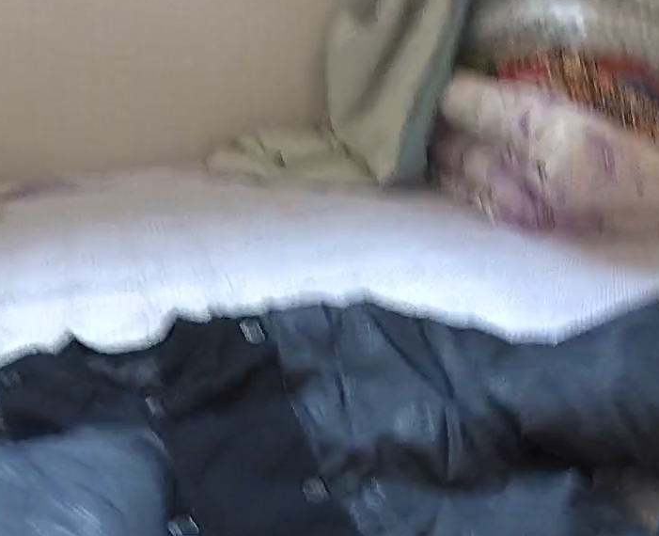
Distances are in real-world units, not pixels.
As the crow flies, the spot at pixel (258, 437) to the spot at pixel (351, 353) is 98 mm.
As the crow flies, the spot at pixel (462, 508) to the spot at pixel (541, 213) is 553 mm.
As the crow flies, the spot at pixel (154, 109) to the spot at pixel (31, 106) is 206 mm.
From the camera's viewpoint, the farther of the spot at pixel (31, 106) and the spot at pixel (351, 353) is the spot at pixel (31, 106).
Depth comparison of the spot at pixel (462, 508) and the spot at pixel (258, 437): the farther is the spot at pixel (258, 437).
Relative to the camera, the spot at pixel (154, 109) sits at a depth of 930 mm.
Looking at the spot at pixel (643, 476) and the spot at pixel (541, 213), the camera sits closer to the spot at pixel (643, 476).
